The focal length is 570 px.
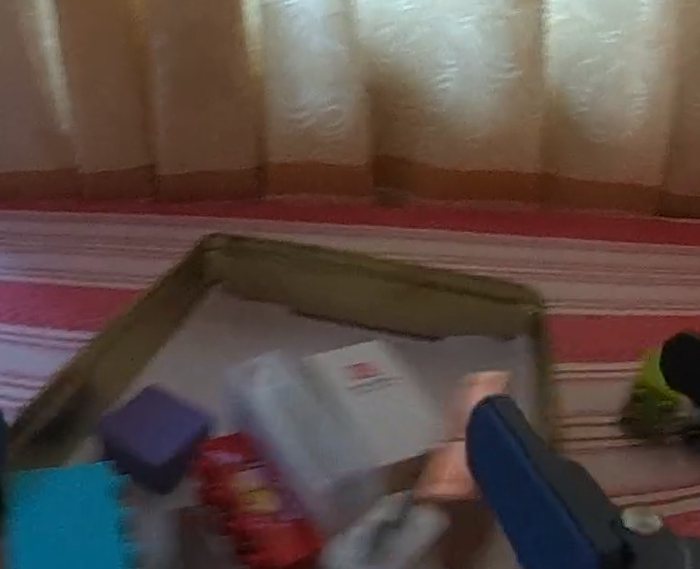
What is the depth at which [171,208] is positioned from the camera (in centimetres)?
46.7

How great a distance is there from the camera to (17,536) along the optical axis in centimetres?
14.8

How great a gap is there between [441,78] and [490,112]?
0.051 m

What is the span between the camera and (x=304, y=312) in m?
0.337

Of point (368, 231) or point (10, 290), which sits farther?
point (368, 231)

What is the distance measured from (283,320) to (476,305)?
111 mm

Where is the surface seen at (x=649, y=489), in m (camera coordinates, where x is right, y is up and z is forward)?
(0.153, -0.101, 0.240)

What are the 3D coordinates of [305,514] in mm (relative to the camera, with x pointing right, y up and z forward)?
(-12, -76, 177)

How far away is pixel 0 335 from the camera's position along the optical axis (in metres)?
0.293

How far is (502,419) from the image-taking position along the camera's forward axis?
0.111m

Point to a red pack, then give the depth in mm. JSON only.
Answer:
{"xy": [260, 515], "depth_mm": 178}

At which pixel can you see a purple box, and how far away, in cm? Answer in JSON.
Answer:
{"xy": [158, 436], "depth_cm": 21.5}

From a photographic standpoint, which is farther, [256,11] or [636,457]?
[256,11]

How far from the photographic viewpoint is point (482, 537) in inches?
7.50

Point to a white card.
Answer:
(352,399)

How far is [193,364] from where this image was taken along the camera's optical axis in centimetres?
28.5

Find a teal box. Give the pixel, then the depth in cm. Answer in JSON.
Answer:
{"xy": [75, 562], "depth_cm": 14.7}

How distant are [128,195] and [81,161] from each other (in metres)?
0.052

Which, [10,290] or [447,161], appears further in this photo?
[447,161]

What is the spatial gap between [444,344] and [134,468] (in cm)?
18.3

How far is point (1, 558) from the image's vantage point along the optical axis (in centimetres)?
16.5
